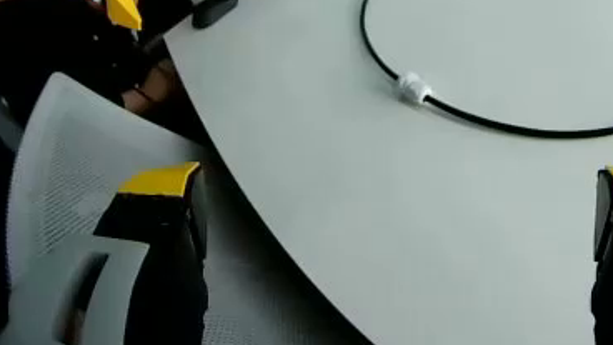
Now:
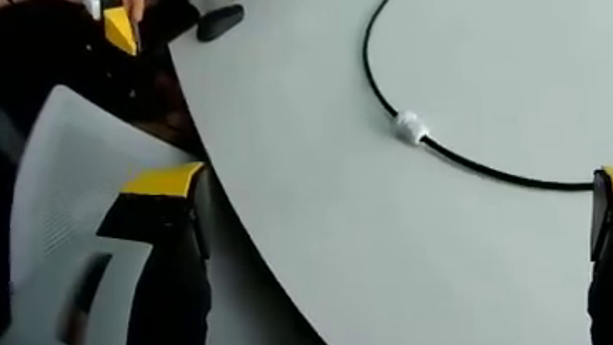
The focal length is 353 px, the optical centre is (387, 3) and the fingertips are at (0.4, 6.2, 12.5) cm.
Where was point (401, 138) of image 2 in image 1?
[403, 100]
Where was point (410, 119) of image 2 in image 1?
[412, 80]
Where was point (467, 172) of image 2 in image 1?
[471, 128]
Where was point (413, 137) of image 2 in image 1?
[416, 97]
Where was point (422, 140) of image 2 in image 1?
[425, 100]
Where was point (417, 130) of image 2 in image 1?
[419, 91]
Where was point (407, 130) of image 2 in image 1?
[409, 92]
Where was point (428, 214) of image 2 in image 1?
[435, 170]
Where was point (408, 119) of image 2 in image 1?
[410, 80]
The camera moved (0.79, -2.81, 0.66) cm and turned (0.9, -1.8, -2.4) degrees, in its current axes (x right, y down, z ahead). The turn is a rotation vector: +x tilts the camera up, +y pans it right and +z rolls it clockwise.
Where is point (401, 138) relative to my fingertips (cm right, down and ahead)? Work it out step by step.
Match in image 1: (403, 100)
Lens distortion: too large to triangulate
Depth ≈ 30.5 cm
Right of the camera ≈ 1.2 cm
Down from the camera ≈ 12.3 cm
From the fingertips = (right, down, depth) − fingertips = (1.2, 12.3, 30.5) − (0.4, 6.2, 12.5) = (0.8, 6.1, 18.0) cm
Between the fingers? no
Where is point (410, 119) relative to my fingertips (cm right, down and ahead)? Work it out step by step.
Match in image 1: (412, 80)
Lens distortion: too large to triangulate
Depth ≈ 30.1 cm
Right of the camera ≈ 2.0 cm
Down from the camera ≈ 10.3 cm
From the fingertips = (right, down, depth) − fingertips = (2.0, 10.3, 30.1) − (0.4, 6.2, 12.5) = (1.6, 4.1, 17.6) cm
Between the fingers? no
